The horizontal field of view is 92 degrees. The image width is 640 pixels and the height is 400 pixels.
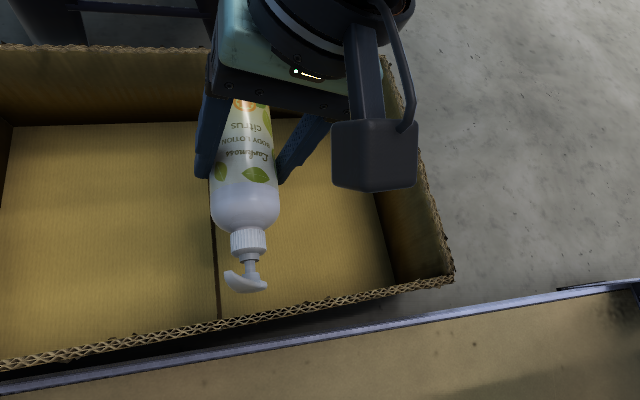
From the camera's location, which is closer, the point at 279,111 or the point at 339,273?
the point at 339,273

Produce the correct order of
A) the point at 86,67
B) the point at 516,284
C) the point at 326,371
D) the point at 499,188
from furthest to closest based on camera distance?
the point at 499,188
the point at 516,284
the point at 86,67
the point at 326,371

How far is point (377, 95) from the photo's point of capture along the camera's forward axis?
4.42 inches

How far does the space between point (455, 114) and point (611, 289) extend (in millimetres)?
292

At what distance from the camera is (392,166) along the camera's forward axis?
4.03 inches

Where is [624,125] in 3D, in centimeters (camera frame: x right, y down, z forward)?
(54.5, -13.3, 55.8)

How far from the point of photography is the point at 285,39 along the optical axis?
125 mm

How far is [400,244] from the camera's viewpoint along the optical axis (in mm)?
339

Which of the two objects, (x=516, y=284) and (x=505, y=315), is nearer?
(x=505, y=315)

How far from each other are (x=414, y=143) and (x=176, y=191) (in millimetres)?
303

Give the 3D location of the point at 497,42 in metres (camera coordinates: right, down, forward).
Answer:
(0.324, -0.287, 0.569)

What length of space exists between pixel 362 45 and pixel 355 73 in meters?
0.011

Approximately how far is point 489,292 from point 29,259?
0.492 meters

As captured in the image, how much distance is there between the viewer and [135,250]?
12.30 inches

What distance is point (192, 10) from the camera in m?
0.346

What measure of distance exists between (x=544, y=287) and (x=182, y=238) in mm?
446

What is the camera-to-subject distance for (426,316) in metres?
0.294

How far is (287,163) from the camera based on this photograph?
0.249m

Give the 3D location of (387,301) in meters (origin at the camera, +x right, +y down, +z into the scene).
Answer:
(0.077, 0.115, 0.354)

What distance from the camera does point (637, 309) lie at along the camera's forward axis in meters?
0.346

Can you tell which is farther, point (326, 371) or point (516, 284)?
point (516, 284)

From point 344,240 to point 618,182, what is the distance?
1.572ft

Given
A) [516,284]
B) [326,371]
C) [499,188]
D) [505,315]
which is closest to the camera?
[326,371]
